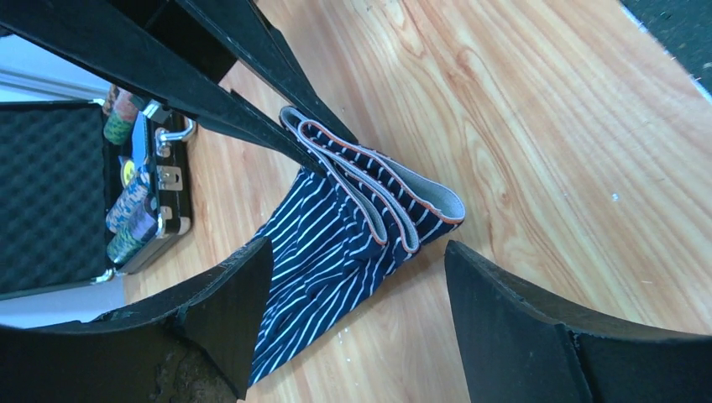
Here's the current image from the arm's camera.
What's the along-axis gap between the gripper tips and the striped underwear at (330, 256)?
~3.6 centimetres

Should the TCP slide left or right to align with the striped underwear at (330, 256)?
left

